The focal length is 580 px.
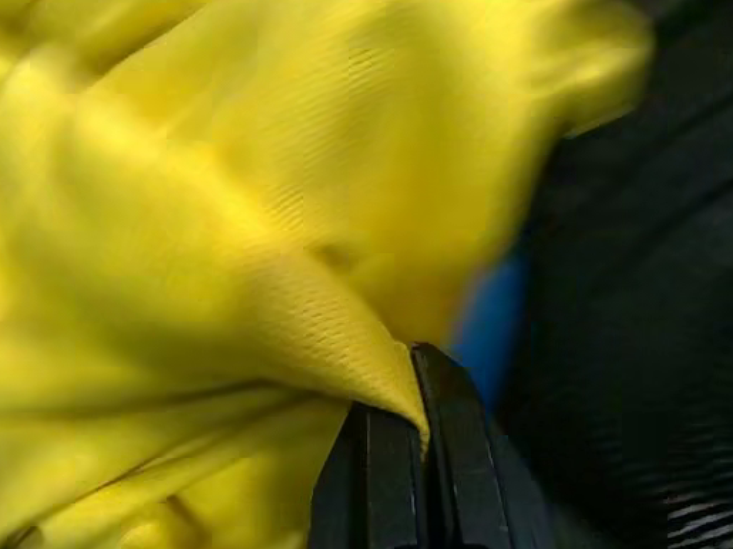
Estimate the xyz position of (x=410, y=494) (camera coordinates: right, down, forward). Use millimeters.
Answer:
(6, 28, 72)

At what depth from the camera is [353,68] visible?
83 millimetres

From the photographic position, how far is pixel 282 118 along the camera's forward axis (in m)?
0.084

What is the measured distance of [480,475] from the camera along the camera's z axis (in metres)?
0.073

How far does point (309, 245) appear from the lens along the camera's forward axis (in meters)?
0.088

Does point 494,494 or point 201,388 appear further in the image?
point 201,388

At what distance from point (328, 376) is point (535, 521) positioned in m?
0.033

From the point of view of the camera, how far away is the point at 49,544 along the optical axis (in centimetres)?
9.9

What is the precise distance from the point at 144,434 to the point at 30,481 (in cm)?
2.2

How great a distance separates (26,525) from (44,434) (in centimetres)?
1.7

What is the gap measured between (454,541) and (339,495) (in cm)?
1.5

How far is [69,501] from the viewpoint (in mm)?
101

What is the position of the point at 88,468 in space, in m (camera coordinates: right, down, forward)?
(-0.050, 0.035, 0.101)

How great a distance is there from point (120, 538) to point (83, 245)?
0.177ft

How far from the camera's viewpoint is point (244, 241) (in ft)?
0.264

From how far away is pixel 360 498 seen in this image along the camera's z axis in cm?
7.2

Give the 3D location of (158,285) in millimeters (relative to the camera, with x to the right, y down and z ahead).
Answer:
(-31, 2, 84)

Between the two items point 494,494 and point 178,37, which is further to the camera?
point 178,37

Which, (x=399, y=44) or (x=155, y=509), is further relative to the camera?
(x=155, y=509)

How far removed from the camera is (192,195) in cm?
8.1

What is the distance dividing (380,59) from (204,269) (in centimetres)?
3.9
